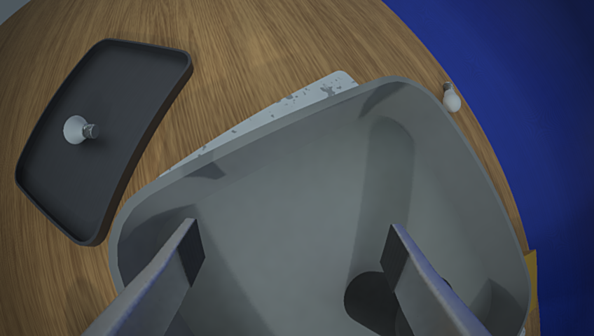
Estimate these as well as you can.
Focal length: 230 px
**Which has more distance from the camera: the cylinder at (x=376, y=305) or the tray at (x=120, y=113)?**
My answer is the tray.

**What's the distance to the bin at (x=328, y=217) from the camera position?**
About 0.160m from the camera.

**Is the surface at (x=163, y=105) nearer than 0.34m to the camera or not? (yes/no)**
yes

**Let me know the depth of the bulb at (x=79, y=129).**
Approximately 0.128m.

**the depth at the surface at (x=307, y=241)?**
I'd estimate 0.152m.

